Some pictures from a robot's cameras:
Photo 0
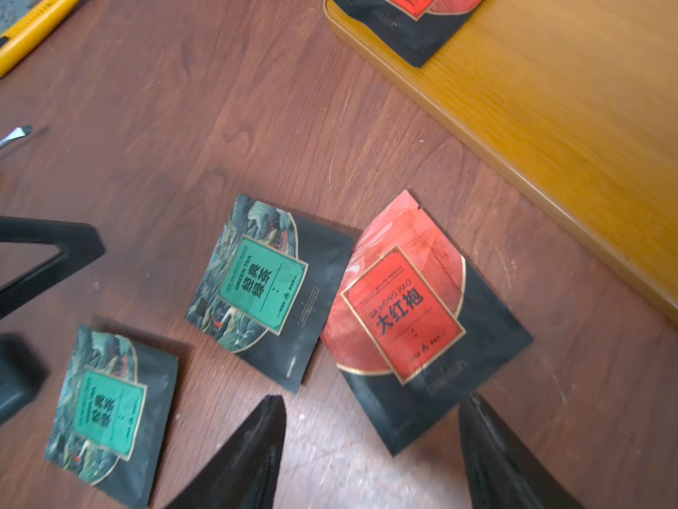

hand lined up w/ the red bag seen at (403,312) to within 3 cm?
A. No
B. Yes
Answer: B. Yes
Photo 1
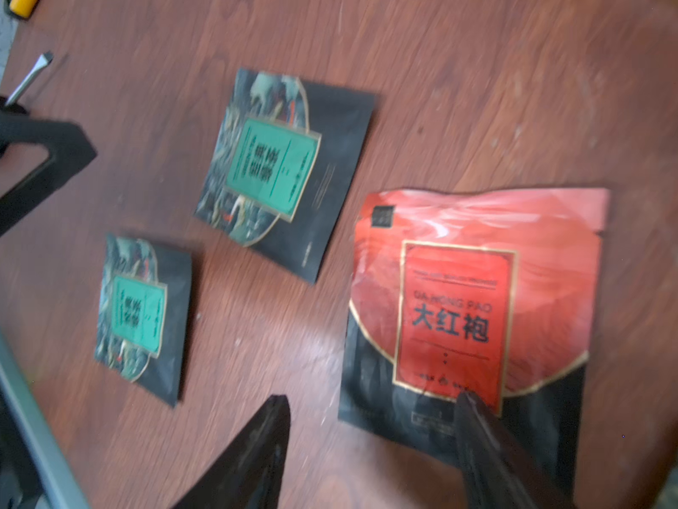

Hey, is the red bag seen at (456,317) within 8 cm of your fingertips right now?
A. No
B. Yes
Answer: B. Yes
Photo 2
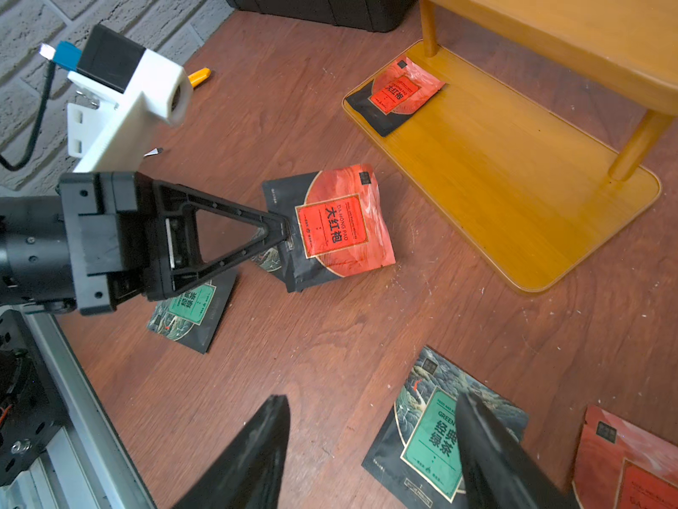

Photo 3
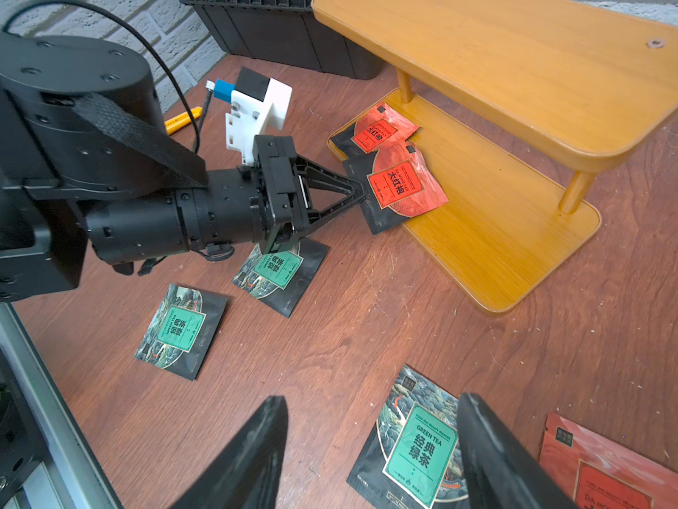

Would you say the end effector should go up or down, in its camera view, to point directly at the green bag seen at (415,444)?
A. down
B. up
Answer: A. down
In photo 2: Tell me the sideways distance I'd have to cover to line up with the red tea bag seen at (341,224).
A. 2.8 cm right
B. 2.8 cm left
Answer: B. 2.8 cm left
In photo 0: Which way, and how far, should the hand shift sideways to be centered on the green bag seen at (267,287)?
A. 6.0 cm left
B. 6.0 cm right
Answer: A. 6.0 cm left
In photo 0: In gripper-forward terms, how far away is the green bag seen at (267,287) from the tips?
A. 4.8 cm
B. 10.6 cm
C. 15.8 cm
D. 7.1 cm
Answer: D. 7.1 cm
